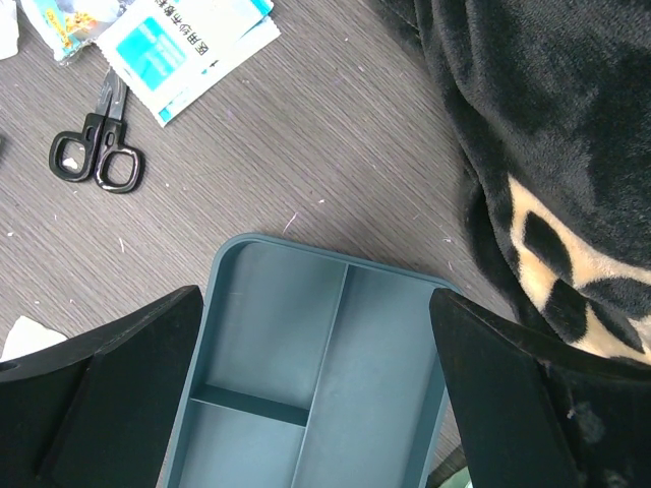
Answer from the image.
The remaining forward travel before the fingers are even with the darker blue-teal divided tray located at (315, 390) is 1.4 cm.
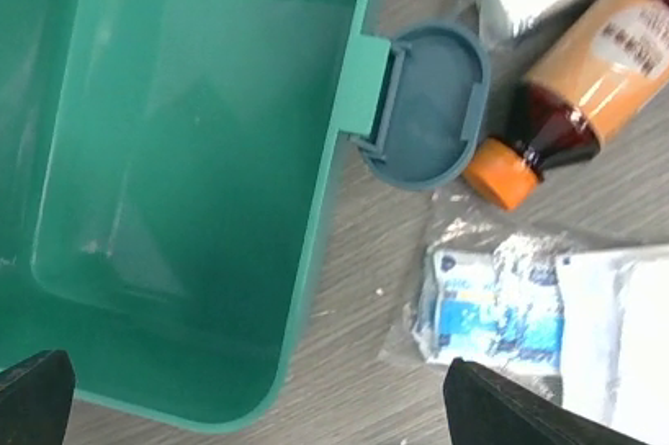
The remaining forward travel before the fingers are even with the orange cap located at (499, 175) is 12.0 cm.
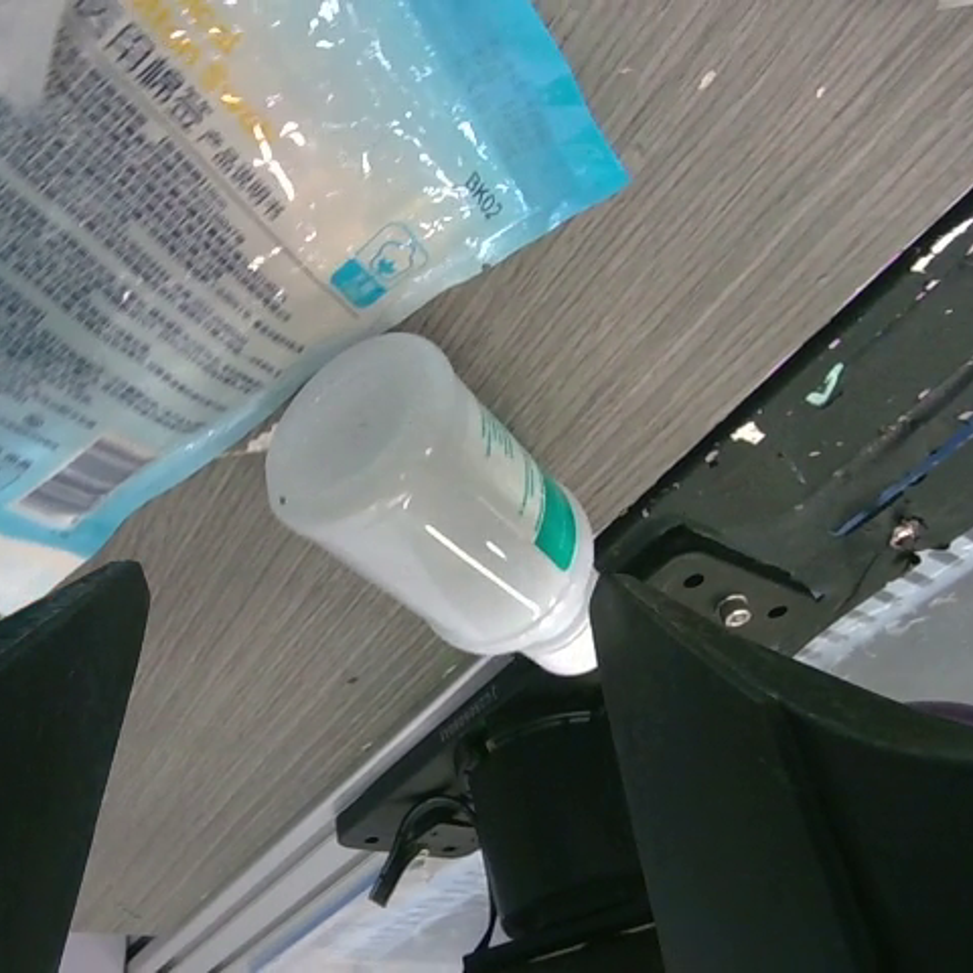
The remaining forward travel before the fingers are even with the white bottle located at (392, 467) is 1.5 cm.
